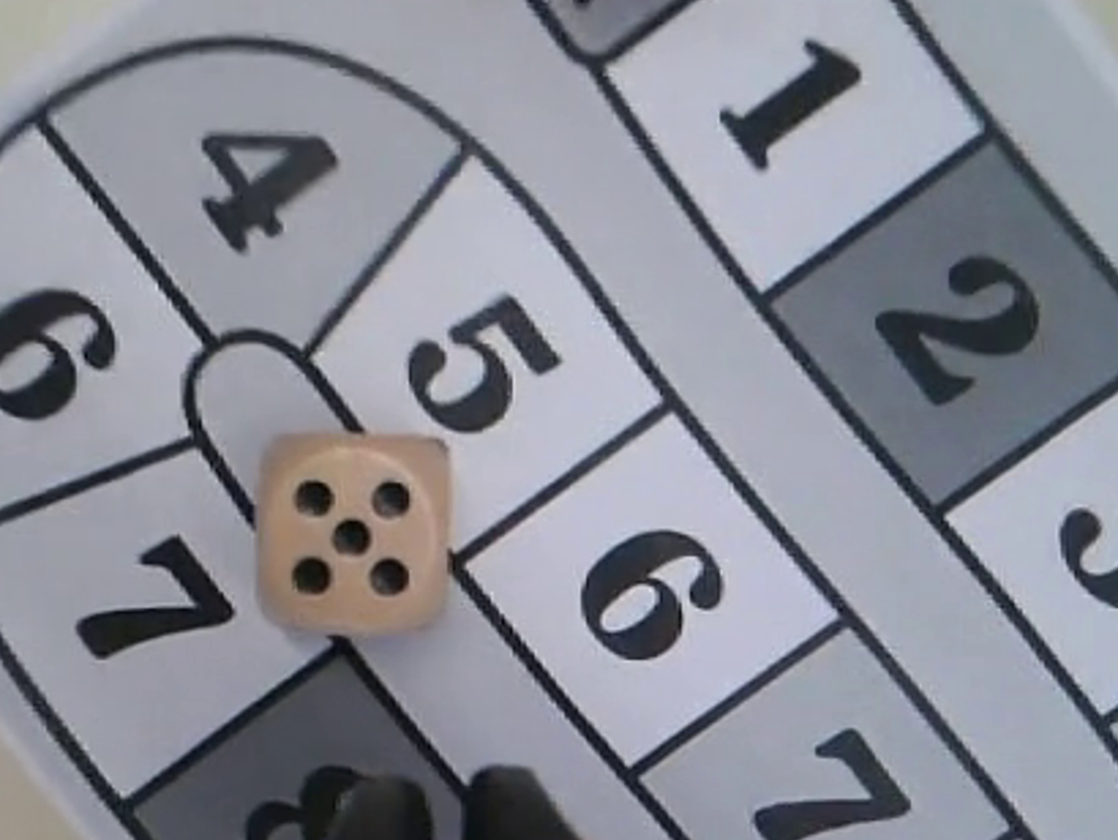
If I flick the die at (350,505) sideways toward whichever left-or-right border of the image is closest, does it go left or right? left
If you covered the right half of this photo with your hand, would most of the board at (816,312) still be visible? no
